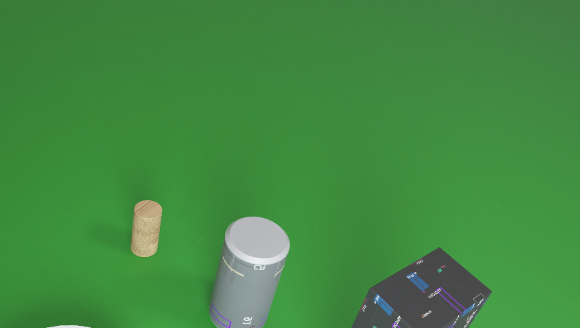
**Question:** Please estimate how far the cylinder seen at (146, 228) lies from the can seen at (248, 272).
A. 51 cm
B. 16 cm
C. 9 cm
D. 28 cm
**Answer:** B. 16 cm

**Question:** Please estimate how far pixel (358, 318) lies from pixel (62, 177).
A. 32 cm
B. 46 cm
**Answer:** B. 46 cm

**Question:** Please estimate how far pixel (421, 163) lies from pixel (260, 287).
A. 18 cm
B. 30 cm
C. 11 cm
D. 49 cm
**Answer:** D. 49 cm

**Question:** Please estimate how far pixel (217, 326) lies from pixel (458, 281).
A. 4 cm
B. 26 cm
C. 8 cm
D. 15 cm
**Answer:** B. 26 cm

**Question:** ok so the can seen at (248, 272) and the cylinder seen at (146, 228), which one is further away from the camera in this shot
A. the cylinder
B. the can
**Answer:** A. the cylinder

